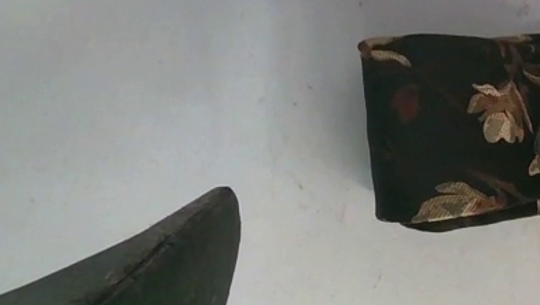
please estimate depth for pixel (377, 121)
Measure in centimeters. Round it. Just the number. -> 18
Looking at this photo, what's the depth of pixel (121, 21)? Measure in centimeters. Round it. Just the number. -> 21
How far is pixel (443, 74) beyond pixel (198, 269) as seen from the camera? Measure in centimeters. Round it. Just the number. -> 5
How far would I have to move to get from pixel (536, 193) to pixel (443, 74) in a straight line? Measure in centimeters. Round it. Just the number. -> 5
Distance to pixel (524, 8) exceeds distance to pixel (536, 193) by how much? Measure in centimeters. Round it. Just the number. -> 5
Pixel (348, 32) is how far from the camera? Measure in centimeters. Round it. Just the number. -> 22
